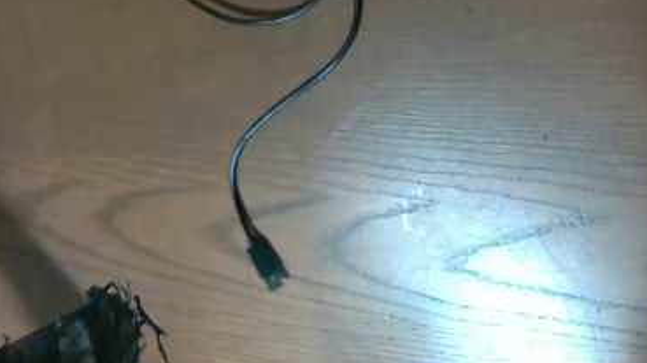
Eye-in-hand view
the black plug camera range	0.443 metres
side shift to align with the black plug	Left by 0.115 metres
